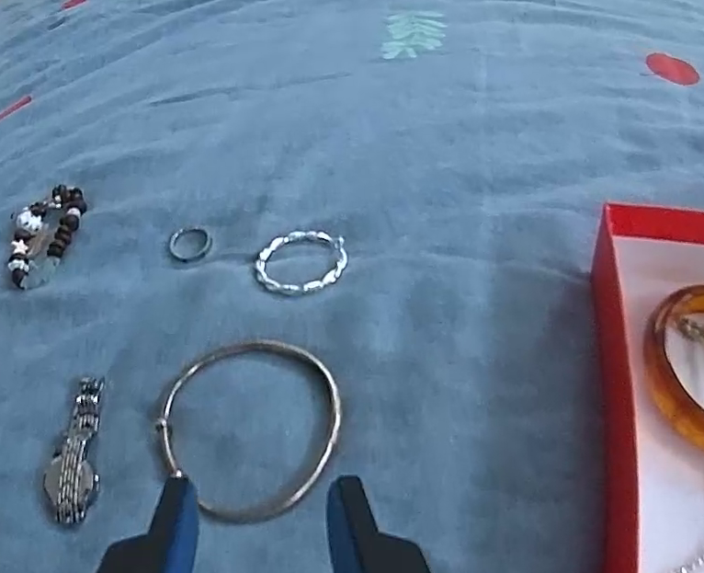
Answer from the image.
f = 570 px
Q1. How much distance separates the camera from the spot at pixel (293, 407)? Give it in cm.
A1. 19.8

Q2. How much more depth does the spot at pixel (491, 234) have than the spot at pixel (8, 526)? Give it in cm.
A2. 6.7

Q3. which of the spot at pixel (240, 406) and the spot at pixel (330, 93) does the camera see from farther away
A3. spot at pixel (330, 93)

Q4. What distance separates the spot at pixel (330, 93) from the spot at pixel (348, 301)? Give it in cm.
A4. 17.7

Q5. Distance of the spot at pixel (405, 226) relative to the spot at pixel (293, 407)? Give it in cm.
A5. 10.0

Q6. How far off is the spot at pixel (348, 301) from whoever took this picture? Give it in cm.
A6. 22.7

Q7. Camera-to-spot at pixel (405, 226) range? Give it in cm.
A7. 25.3

